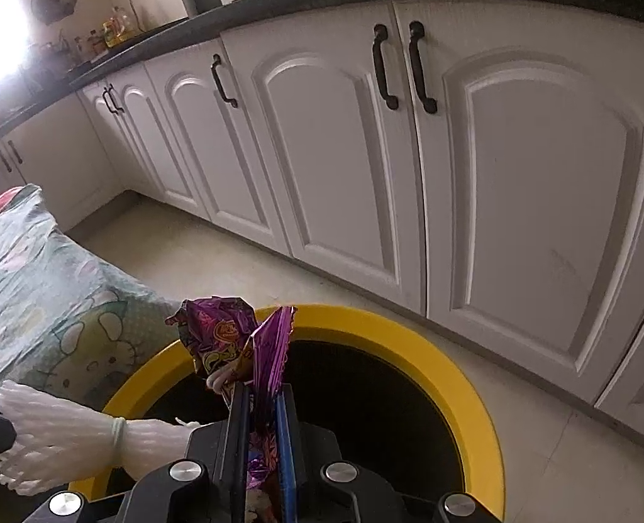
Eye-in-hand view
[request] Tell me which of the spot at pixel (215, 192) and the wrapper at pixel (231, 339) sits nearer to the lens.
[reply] The wrapper at pixel (231, 339)
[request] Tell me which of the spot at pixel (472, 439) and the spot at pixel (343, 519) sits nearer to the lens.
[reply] The spot at pixel (343, 519)
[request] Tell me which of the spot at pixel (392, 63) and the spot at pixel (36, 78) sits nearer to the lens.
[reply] The spot at pixel (392, 63)
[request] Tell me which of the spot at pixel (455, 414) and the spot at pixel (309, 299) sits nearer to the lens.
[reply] The spot at pixel (455, 414)
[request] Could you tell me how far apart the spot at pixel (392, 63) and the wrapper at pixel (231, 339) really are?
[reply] Approximately 48.1 cm
